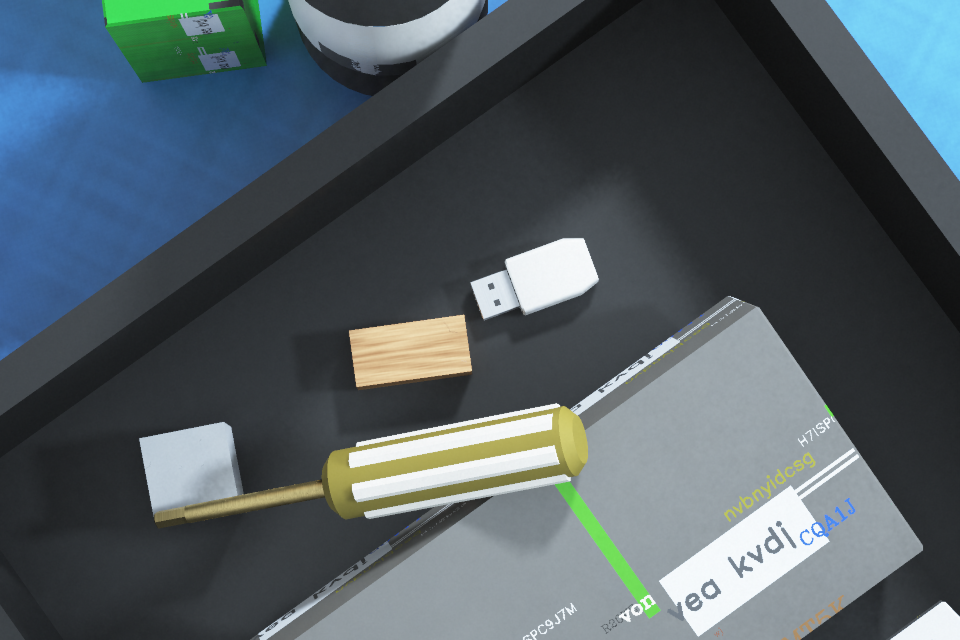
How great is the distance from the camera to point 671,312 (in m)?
0.919

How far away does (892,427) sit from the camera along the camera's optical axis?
91.5cm

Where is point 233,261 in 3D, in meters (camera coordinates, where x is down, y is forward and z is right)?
(-0.017, 0.867, -0.071)

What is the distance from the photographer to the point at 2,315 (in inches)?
36.32

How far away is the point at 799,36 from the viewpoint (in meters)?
0.854

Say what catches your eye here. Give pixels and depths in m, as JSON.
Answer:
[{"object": "screwdriver", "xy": [427, 468], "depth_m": 0.850}, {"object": "block", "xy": [410, 352], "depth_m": 0.904}]

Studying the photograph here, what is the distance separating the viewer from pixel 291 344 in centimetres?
91.8

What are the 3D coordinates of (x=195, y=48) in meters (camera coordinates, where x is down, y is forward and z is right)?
(-0.080, 0.886, -0.084)

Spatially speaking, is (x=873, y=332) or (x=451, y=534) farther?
(x=873, y=332)

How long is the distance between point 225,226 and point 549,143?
12.2cm

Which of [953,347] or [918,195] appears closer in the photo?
[918,195]

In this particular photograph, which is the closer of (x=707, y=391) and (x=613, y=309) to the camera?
(x=707, y=391)

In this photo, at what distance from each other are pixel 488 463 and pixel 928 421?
152mm

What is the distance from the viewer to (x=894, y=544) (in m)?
0.873

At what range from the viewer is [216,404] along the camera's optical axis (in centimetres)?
91.7

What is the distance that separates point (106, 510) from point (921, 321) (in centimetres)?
25.4

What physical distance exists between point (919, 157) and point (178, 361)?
233mm

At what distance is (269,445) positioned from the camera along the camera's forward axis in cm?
91.6
